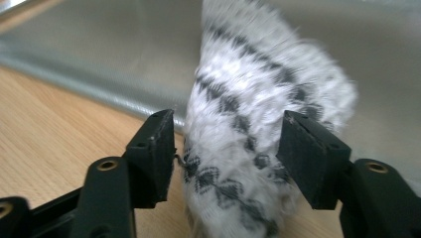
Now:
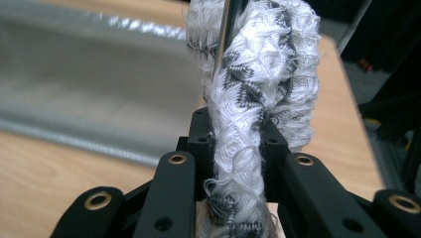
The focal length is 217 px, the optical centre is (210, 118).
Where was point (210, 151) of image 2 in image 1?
on the gripper
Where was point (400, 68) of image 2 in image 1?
out of view
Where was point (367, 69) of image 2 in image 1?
out of view
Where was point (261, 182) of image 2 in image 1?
moved
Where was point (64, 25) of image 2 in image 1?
out of view
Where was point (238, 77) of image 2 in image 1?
moved
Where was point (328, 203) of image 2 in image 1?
on the gripper
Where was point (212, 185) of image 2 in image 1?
moved
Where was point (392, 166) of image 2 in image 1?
out of view
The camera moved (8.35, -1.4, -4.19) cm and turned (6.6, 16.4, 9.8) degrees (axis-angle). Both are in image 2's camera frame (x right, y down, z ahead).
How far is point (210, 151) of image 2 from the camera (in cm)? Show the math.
Same point in image 1: it moves with the camera, so can't triangulate
Depth ≈ 8.1 cm
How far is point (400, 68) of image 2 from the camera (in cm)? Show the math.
Same point in image 1: out of view, so can't triangulate
Depth ≈ 101.9 cm
